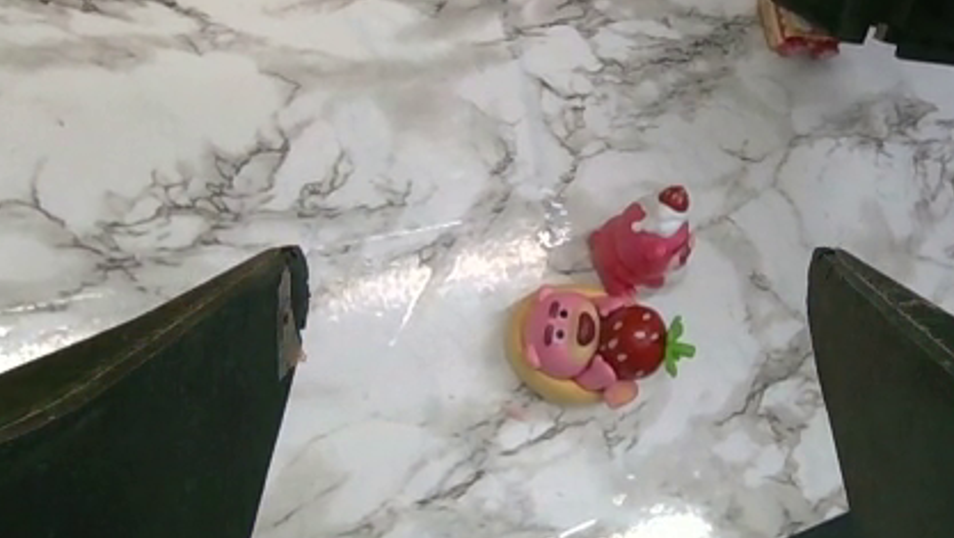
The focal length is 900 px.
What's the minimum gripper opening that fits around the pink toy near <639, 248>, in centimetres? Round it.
4
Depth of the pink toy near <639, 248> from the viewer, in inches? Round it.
16
